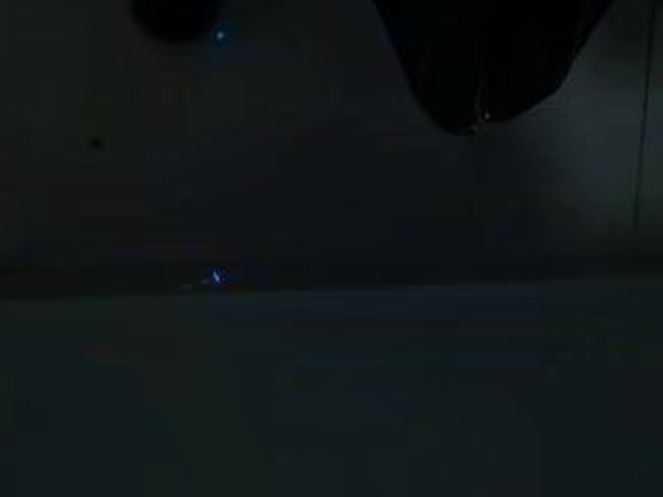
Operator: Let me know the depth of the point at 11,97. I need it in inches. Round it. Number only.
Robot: 24
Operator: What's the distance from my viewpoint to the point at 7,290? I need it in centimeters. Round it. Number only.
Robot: 60
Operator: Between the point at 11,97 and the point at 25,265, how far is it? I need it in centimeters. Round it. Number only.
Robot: 13
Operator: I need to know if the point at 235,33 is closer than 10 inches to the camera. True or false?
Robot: False.
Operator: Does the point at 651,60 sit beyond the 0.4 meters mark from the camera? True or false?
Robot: True.
